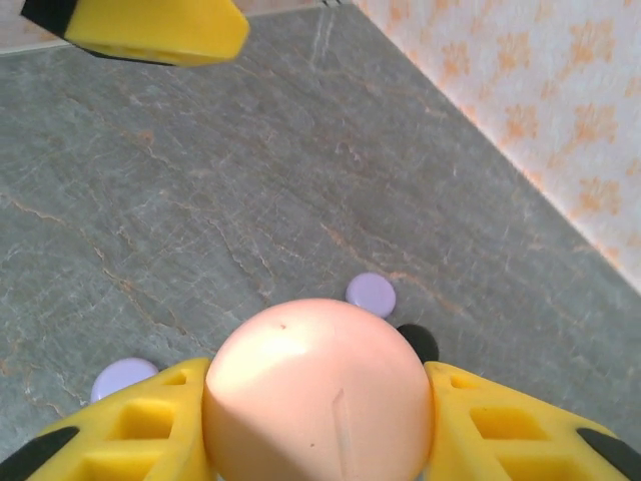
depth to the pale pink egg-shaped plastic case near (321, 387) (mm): 71
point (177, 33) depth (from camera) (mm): 137
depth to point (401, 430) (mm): 72
